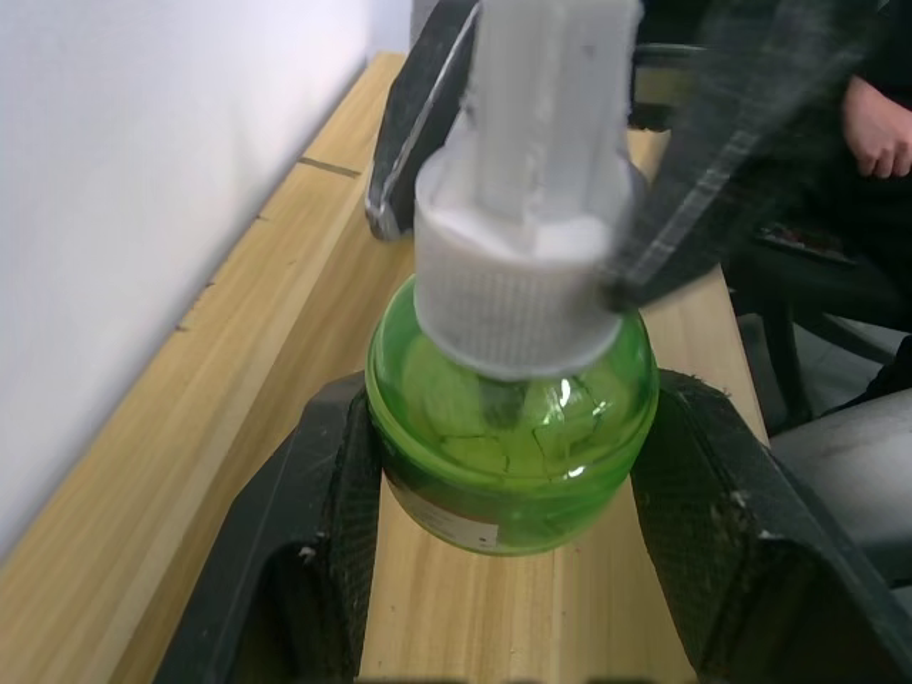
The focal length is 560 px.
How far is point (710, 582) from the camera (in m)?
0.06
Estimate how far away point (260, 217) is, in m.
0.34
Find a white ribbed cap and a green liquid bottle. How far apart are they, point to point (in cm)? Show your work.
White ribbed cap: pixel (523, 200), depth ≈ 5.3 cm
Green liquid bottle: pixel (505, 469), depth ≈ 6.6 cm
Offset across the image ≈ 2.8 cm
Depth offset = 6.6 − 5.3 = 1.3 cm
Total distance = √(offset across the image² + depth offset²) = √(2.8² + 1.3²) = 3.1 cm
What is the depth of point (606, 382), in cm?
6.8
